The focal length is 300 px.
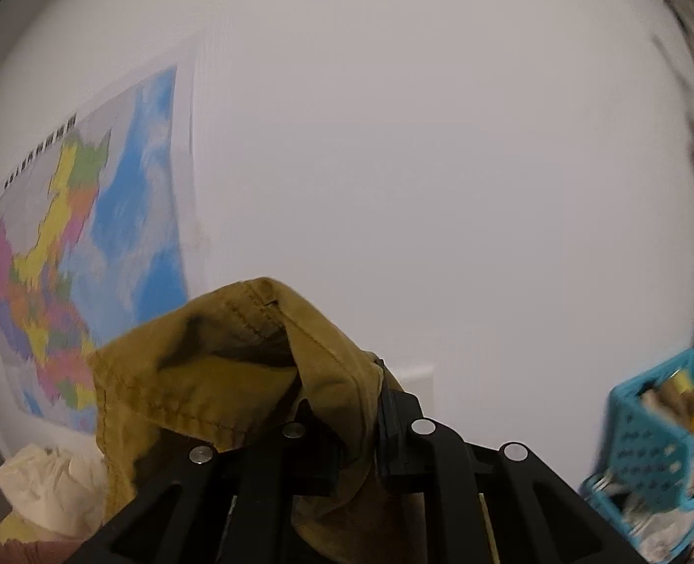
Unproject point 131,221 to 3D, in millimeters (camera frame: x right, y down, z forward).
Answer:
(-324, -96, 375)

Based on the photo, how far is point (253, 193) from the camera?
36.6cm

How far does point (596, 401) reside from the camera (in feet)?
1.151

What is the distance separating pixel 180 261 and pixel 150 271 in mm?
60

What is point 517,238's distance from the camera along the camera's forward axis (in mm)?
346

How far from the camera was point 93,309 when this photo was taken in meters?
0.402

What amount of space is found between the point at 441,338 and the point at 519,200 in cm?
20.7

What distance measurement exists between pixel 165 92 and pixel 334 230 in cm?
35.6

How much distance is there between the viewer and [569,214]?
335 millimetres

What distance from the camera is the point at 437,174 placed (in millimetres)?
348

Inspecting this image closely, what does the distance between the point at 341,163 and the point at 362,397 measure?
0.325 metres

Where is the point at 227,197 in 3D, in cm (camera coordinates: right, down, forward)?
(-15.5, -11.2, 36.8)

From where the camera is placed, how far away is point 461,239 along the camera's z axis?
0.353 metres

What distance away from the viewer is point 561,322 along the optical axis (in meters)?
0.350

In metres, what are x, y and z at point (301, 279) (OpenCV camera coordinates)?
(-0.055, -0.003, 0.373)

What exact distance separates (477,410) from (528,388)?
8.2 centimetres

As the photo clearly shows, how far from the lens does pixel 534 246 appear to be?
345 millimetres

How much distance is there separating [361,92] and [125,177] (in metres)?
0.372
